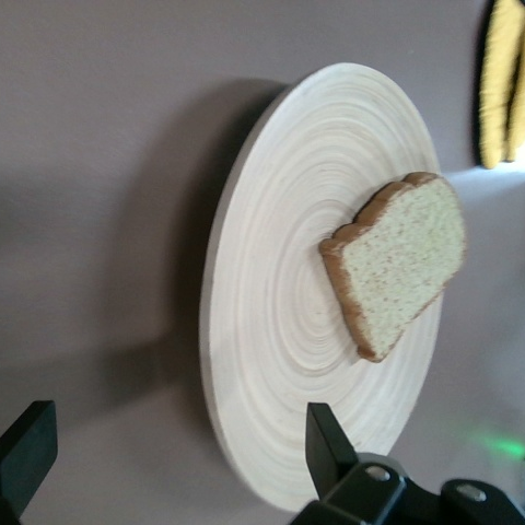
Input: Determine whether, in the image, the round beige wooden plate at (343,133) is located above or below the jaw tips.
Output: Above.
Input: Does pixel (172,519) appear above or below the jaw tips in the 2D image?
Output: Below.
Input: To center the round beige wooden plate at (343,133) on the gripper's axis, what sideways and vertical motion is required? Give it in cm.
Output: Right 10.5 centimeters, up 14.3 centimeters.
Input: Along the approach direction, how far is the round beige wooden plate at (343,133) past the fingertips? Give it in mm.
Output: Approximately 143 millimeters.
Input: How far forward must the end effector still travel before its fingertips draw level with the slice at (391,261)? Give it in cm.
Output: Approximately 17.5 centimeters.
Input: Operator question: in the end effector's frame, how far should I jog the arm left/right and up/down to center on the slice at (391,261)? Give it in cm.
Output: Right 15.5 centimeters, up 5.1 centimeters.
